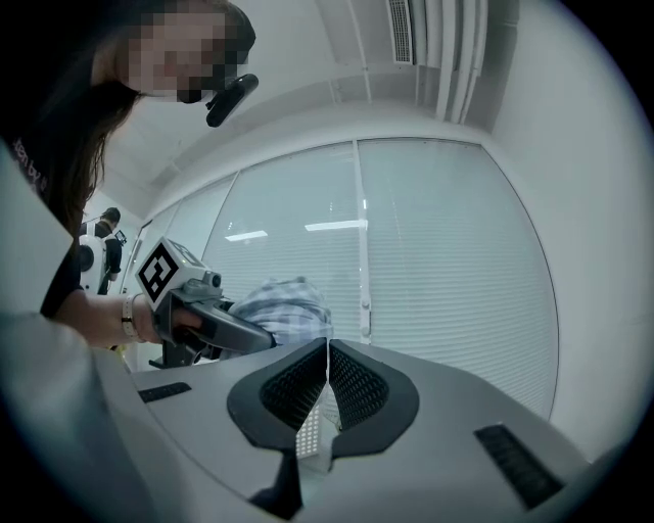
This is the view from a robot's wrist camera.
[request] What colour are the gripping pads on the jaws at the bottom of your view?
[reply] The gripping pads are black.
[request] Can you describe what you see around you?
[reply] I'm in a bright, white-walled room, with large glass panels and blinds ahead of me. On the left, someone with long hair and dark clothing is using a hand-held gripper with a black-and-white marker cube on it, next to some patterned fabric. My own gripper's jaws are at the bottom of the view, and another person is in the background on the far left.
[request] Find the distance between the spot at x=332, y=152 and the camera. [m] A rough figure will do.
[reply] The scene depth at the spot at x=332, y=152 is 1.02 metres.
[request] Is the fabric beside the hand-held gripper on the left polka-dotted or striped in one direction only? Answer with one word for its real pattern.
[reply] Checked
